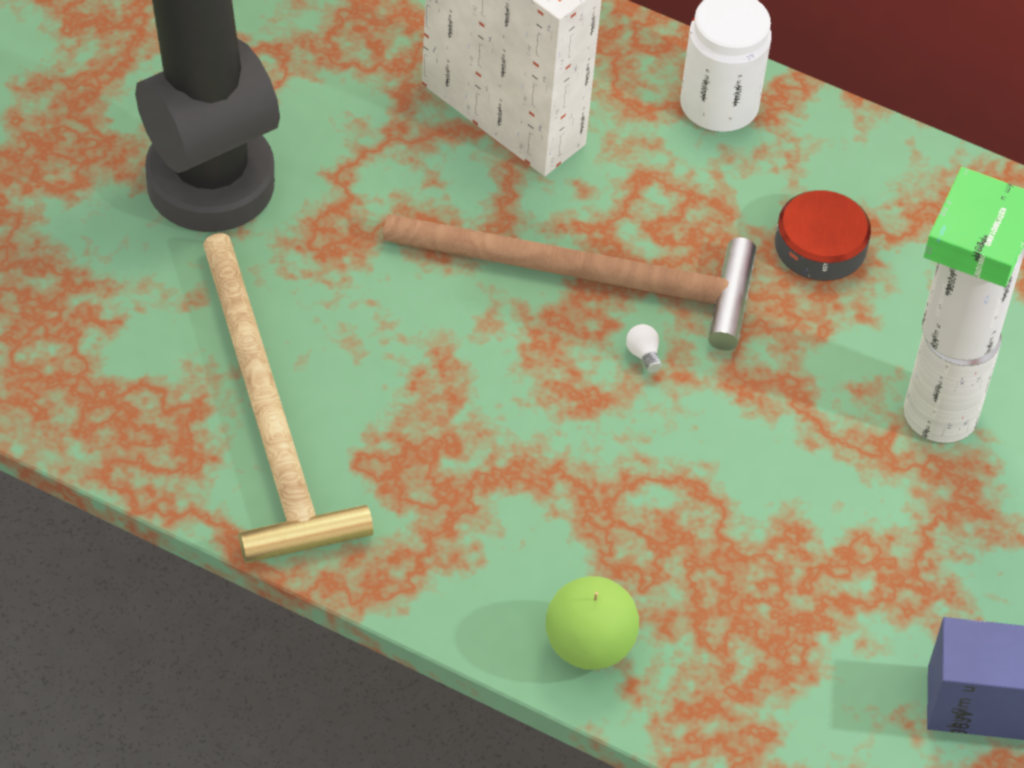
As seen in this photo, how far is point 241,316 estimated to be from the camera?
272.2 centimetres

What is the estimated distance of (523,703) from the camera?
2.53 metres

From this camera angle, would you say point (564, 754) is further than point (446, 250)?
Yes

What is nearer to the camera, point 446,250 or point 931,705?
point 931,705

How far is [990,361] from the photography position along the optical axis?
8.614ft

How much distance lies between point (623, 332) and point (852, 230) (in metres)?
0.23

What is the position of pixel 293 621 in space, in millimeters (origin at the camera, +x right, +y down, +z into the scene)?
(-252, 274, 3571)

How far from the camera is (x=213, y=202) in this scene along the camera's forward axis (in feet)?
9.14

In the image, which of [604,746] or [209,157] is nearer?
[604,746]

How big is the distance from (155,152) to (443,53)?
283mm

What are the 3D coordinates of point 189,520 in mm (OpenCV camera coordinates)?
(-273, 116, 2623)

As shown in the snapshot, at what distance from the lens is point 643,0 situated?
3.23m

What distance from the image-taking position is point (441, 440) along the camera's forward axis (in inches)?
105.73

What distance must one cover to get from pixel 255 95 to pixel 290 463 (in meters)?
0.34

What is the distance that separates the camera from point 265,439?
8.703ft

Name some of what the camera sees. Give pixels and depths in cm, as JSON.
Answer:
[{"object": "can", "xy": [947, 393], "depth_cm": 265.0}, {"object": "jar", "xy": [725, 63], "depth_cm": 283.0}]

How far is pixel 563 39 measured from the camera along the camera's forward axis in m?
2.73

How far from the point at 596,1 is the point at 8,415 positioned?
0.63 m
